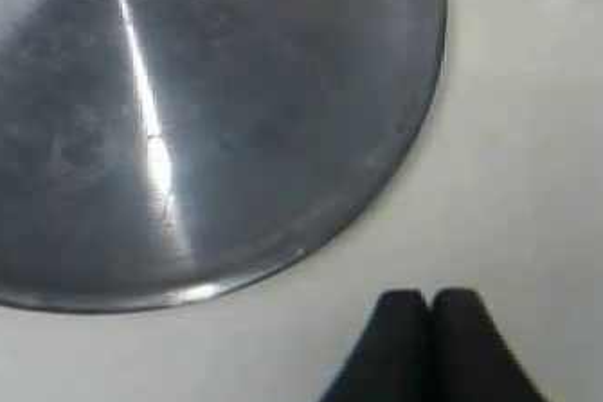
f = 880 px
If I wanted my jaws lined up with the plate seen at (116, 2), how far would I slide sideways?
Just about 0.081 metres left.

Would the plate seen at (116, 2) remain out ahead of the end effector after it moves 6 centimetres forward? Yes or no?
Yes

